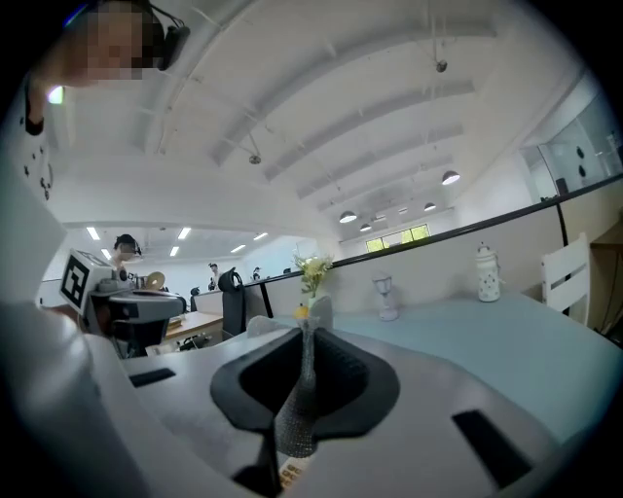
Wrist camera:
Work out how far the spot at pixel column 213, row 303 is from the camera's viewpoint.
It's about 145 cm away.
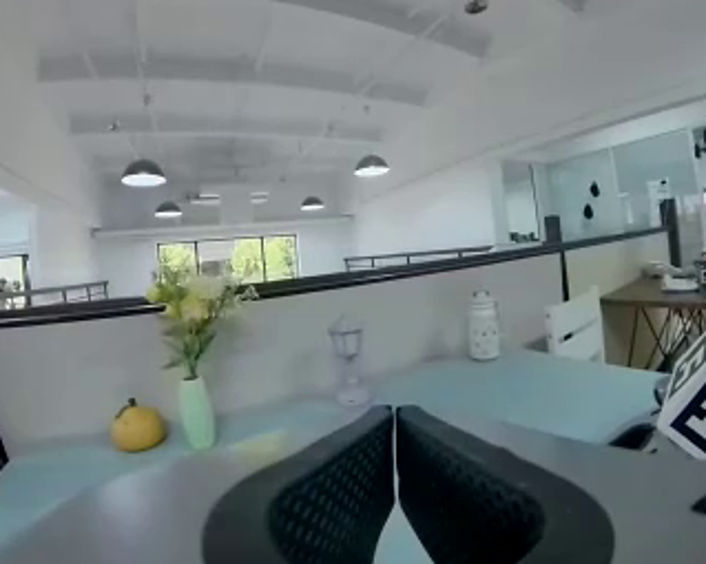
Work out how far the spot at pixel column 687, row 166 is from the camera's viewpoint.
It's about 284 cm away.
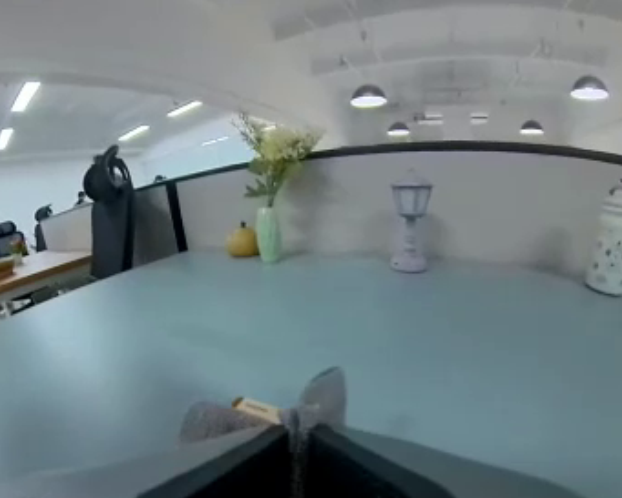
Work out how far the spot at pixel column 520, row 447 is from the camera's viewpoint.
It's about 13 cm away.
